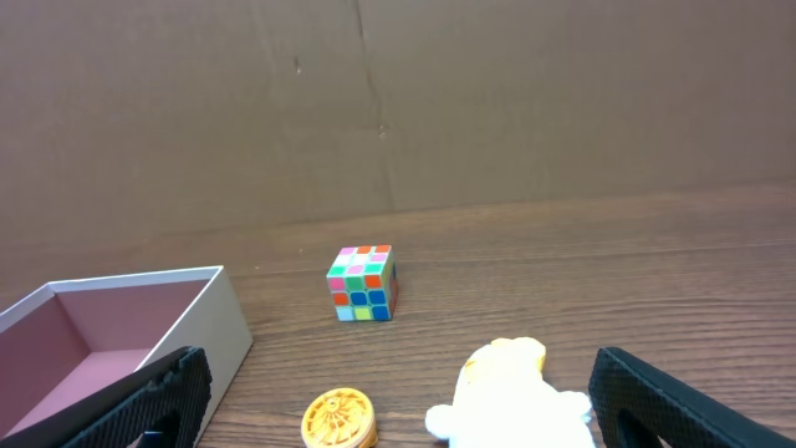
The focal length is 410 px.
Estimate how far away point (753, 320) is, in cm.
33.2
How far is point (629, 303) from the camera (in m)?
0.373
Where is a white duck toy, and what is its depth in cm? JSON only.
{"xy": [510, 411], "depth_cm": 21.3}
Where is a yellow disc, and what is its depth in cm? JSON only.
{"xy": [338, 422], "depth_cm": 27.8}
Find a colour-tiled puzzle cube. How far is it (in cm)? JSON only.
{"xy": [361, 278], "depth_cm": 38.6}
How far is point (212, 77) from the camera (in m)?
0.576
